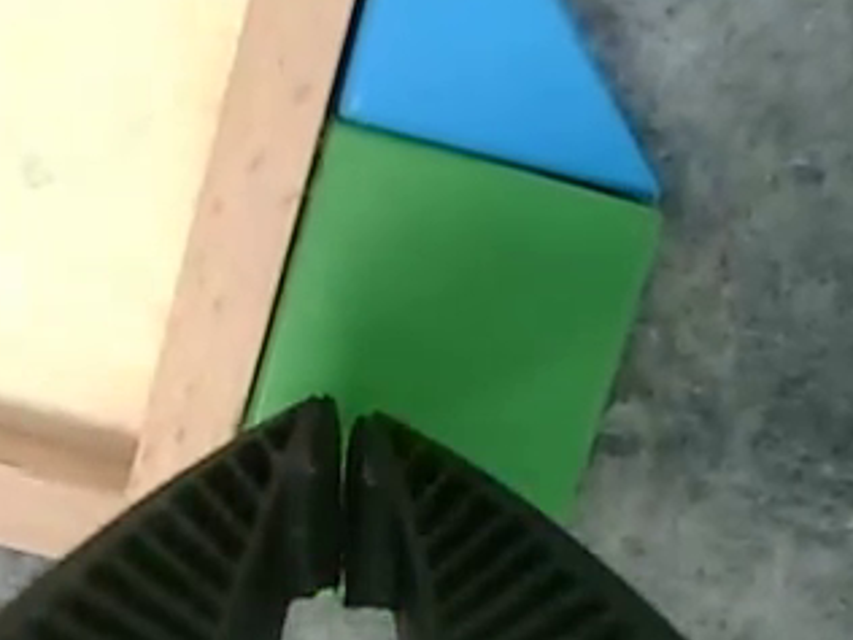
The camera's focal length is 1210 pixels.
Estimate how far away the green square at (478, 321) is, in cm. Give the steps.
Actual size: about 3.6 cm
Endpoints: (289, 262), (616, 365)
Size in the image = sqrt((616 - 289)^2 + (365 - 262)^2) = 343 px
Depth = focal length * actual size / size in the image = 1210 * 3.6 / 343 = 12.7 cm
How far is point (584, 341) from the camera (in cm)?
12.6
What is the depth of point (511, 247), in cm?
12.4
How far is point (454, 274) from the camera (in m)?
0.12
